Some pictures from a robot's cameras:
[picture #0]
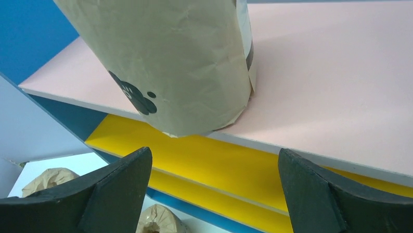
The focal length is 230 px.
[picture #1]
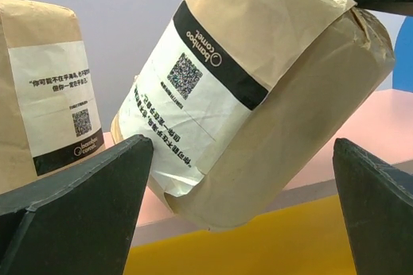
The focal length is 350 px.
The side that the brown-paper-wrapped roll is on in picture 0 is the left.
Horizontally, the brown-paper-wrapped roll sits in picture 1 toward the right.
